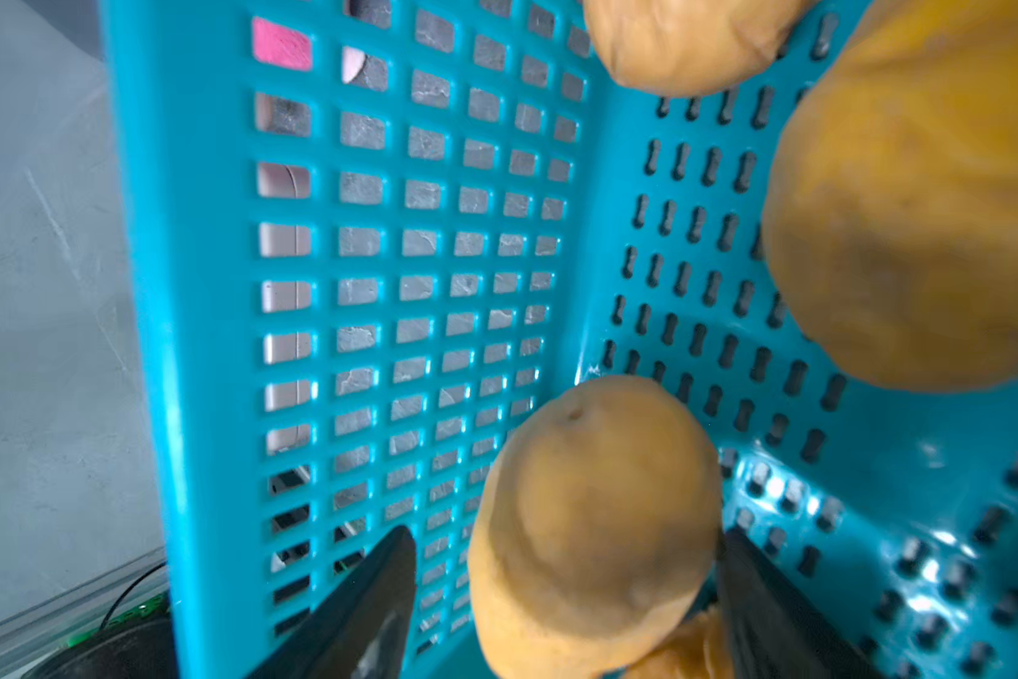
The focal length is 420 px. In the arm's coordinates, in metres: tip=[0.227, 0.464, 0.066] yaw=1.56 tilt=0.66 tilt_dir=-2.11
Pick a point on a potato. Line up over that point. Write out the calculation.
Potato: pixel (623, 592)
Spot straight below the gripper: (574, 545)
Gap right in the picture ≈ 0.014 m
Gap up in the picture ≈ -0.001 m
Picture right, in the arm's axes = (cos(yaw), sin(yaw)) = (cos(1.56), sin(1.56)) = (0.011, 1.000)
Picture up, in the arm's axes = (-sin(yaw), cos(yaw)) = (-1.000, 0.011)
Move = gap right × picture right + gap up × picture up = 0.014 × (0.011, 1.000) + (-0.001) × (-1.000, 0.011) = (0.001, 0.014) m
Target = tip + move = (0.227, 0.464) + (0.001, 0.014) = (0.228, 0.478) m
Distance to move = √(0.001² + 0.014²) = 0.014 m
Already lined up (within 0.02 m)? 0.014 < 0.02, so yes
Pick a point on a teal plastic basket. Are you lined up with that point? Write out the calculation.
Teal plastic basket: pixel (524, 249)
Spot straight below the gripper: (574, 545)
Gap right in the picture ≈ -0.034 m
Gap up in the picture ≈ 0.062 m
Picture right, in the arm's axes = (cos(yaw), sin(yaw)) = (cos(1.56), sin(1.56)) = (0.011, 1.000)
Picture up, in the arm's axes = (-sin(yaw), cos(yaw)) = (-1.000, 0.011)
Move = gap right × picture right + gap up × picture up = -0.034 × (0.011, 1.000) + 0.062 × (-1.000, 0.011) = (-0.062, -0.033) m
Target = tip + move = (0.227, 0.464) + (-0.062, -0.033) = (0.165, 0.431) m
Distance to move = √((-0.062)² + (-0.033)²) = 0.070 m
Lined up (within 0.02 m)? 0.070 ≥ 0.02, so no
